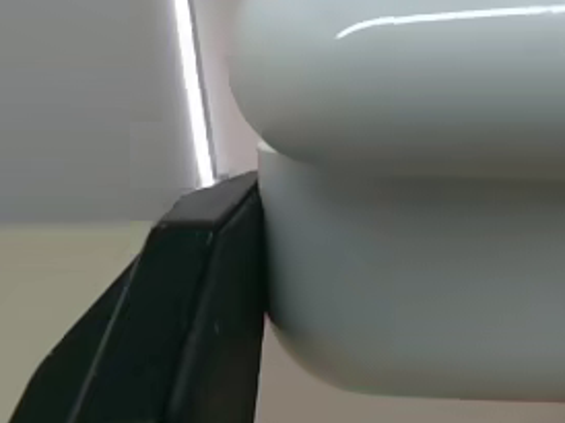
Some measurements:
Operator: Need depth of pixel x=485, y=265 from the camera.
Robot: roughly 8.6 cm
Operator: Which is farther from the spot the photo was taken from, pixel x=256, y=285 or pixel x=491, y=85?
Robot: pixel x=256, y=285
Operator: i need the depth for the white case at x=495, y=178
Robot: roughly 8.2 cm
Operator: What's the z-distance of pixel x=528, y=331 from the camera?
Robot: roughly 8.8 cm
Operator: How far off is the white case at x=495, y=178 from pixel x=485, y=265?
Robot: roughly 1.0 cm
